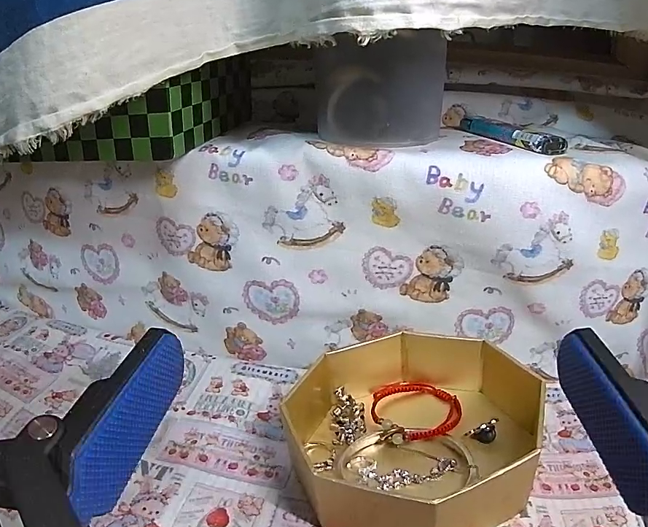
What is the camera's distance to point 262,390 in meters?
0.267

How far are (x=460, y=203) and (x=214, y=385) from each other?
0.602 feet

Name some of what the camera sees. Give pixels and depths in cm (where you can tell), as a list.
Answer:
- translucent cup (380,103): 23.1 cm
- red cord bracelet (417,410)
- silver chain bracelet (407,478)
- gold octagonal box (431,505): 14.1 cm
- pen (512,134): 23.9 cm
- small dark bead charm (486,432): 20.9 cm

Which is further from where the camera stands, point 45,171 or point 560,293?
point 45,171

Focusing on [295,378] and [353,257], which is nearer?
[353,257]

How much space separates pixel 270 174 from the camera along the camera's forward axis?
0.240 meters

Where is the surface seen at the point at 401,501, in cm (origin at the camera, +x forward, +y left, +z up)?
(14.6, -2.5, -8.8)

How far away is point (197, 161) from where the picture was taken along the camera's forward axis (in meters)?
0.246

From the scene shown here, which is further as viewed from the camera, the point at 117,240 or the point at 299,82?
the point at 299,82

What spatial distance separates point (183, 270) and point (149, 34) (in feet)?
0.482

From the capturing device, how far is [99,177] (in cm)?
26.3

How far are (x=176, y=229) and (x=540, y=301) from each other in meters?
0.222

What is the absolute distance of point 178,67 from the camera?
0.653ft

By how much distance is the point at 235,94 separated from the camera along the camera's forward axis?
299 millimetres

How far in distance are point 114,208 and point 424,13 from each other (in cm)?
22.2

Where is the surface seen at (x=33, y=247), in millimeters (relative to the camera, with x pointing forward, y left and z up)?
(304, 233, 4)

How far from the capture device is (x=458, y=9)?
16.2 cm

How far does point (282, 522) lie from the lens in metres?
0.180
